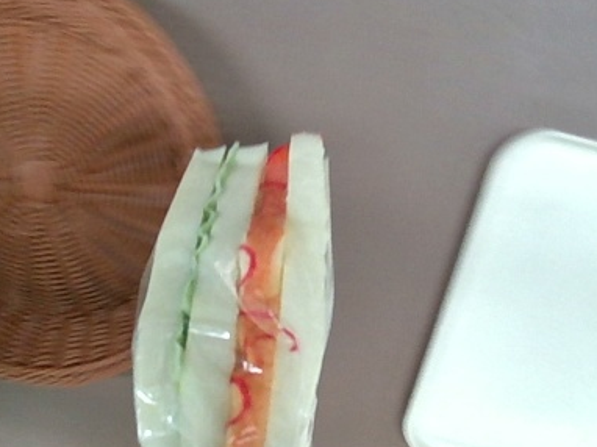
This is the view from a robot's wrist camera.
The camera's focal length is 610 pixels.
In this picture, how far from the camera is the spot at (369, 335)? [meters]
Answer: Its depth is about 0.458 m.
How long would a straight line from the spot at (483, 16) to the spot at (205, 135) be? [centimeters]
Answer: Looks like 18.8 cm.
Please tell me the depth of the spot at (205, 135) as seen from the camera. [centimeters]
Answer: Somewhere near 37.8 cm.
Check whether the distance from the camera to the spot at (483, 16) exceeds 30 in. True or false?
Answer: false
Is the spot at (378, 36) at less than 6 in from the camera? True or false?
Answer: false
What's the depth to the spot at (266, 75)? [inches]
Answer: Depth: 16.3 in.
